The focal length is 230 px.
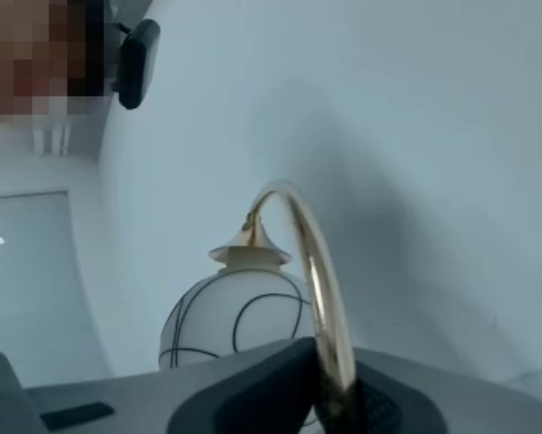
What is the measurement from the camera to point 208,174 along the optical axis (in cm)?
61.0

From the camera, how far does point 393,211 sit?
0.30 meters

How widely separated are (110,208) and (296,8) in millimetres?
1682

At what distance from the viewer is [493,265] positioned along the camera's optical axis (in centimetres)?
20.9

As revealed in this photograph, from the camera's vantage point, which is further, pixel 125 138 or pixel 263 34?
pixel 125 138

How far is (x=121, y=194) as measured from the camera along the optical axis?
4.187ft

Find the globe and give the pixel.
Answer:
[226, 329]

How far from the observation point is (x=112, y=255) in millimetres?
1615

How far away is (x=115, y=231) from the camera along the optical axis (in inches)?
57.49

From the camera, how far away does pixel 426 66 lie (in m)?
0.25

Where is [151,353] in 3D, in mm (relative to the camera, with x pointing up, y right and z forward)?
(-791, -731, 1213)

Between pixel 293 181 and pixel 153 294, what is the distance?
942 millimetres

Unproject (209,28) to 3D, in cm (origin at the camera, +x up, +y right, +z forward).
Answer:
(56.7, -20.6, 59.7)

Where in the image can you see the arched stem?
(322, 283)

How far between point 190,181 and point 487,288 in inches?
28.60

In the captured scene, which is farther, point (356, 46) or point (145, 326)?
point (145, 326)

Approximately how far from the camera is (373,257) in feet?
1.08

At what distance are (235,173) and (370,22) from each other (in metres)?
0.40

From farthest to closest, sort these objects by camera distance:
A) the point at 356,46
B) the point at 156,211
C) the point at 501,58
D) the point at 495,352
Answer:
the point at 156,211 → the point at 356,46 → the point at 495,352 → the point at 501,58
